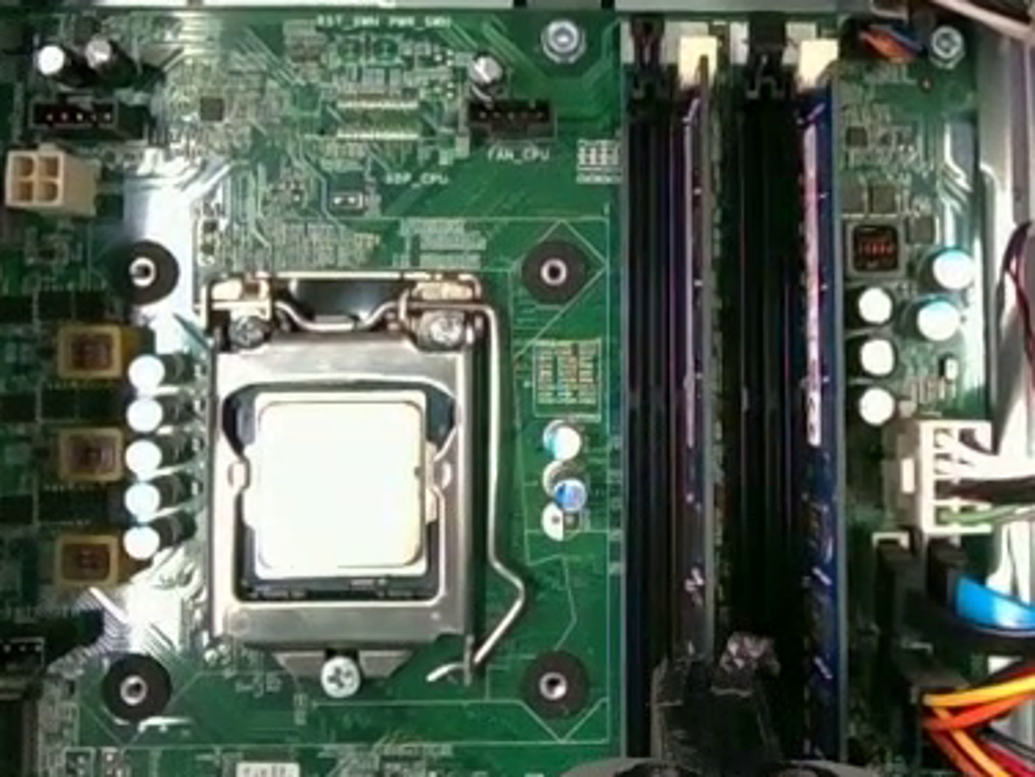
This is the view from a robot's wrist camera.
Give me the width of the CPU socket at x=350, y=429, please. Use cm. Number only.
4.8

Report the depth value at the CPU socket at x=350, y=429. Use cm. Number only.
19.3

